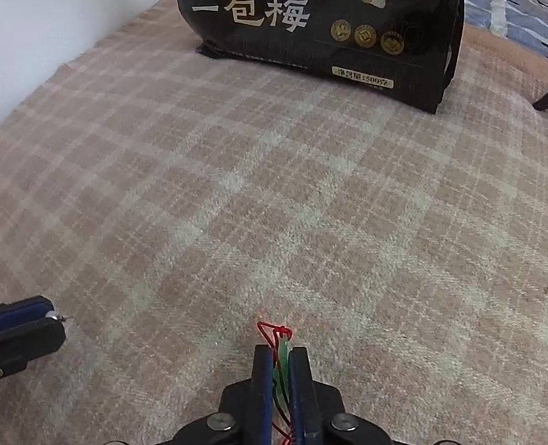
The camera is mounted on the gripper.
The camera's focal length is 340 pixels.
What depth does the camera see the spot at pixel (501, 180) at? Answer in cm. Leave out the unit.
18.0
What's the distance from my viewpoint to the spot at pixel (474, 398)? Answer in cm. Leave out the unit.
11.2
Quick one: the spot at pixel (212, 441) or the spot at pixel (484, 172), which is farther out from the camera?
spot at pixel (484, 172)
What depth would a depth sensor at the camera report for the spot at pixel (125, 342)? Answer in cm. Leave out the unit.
14.4
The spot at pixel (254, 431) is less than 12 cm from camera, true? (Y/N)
Y.
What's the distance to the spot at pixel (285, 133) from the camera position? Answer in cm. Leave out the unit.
21.4
